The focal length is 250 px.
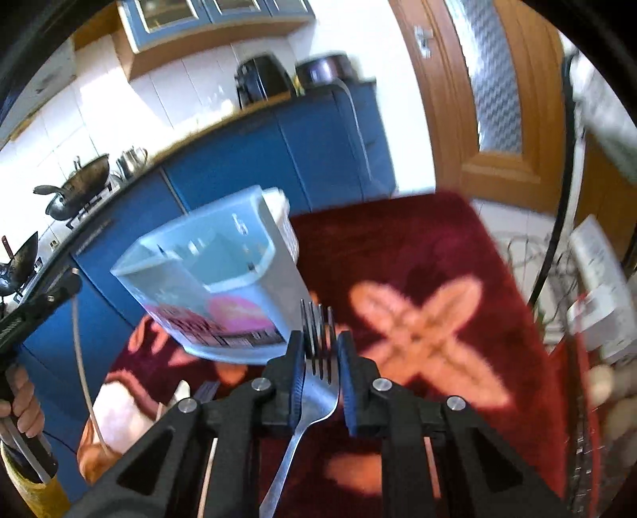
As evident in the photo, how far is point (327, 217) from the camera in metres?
0.396

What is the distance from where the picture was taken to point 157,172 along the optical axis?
561mm

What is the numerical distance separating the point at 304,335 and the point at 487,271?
0.211m

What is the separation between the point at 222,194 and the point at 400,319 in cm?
73.4

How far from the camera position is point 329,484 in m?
0.122

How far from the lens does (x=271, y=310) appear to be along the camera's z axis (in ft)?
0.592

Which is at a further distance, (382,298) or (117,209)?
(117,209)

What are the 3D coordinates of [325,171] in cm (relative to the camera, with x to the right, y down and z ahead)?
(3.0, -48.1, 105.2)

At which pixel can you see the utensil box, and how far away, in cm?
(207, 287), 16.6 cm

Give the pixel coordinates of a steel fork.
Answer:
[319,383]

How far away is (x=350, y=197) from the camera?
1230mm

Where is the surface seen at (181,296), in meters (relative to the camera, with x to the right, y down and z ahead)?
(-0.112, 0.016, 0.176)

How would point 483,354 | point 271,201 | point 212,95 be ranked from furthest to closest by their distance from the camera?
point 212,95 > point 271,201 > point 483,354

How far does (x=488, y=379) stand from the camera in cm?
14.2

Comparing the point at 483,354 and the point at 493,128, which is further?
the point at 493,128

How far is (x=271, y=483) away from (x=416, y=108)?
1553mm

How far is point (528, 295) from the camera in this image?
693 millimetres

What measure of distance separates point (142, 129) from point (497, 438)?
1.384m

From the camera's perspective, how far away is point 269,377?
0.084 metres
